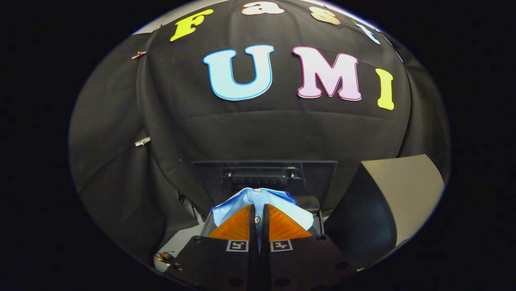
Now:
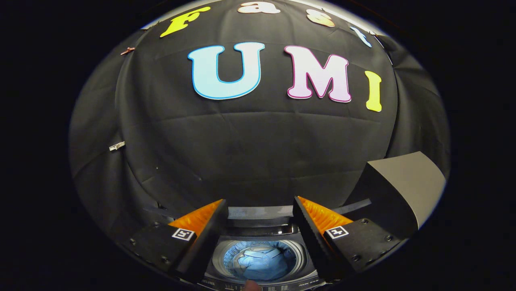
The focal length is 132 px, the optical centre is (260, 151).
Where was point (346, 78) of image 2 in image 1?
[355, 76]
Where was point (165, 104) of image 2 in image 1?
[186, 104]
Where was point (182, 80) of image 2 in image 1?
[200, 83]
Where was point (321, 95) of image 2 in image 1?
[330, 94]
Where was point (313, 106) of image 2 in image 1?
[323, 104]
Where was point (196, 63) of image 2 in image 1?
[212, 67]
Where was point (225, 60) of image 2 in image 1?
[238, 63]
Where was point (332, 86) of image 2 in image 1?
[342, 85]
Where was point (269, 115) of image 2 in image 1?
[282, 113]
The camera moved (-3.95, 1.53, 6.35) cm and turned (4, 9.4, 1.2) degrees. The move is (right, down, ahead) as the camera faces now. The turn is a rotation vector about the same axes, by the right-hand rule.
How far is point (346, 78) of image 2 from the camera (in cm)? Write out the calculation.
In image 1: (355, 76)
Lens distortion: too large to triangulate
Depth by eye ≈ 46.3 cm
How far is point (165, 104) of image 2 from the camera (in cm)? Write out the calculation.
In image 1: (186, 104)
Lens distortion: too large to triangulate
Depth by eye ≈ 43.3 cm
